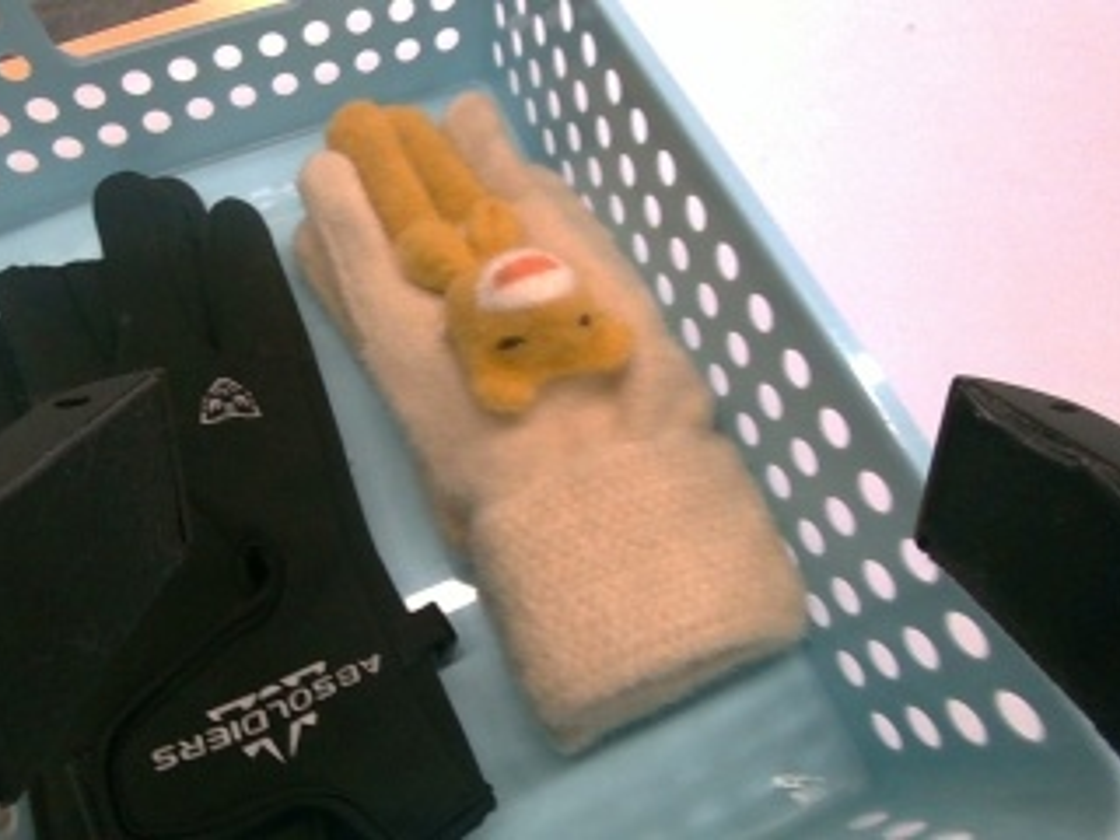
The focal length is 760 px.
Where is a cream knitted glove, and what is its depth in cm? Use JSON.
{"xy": [600, 502], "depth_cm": 17.4}
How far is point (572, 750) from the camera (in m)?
0.185
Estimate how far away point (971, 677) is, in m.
0.144
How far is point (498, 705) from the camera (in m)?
0.196
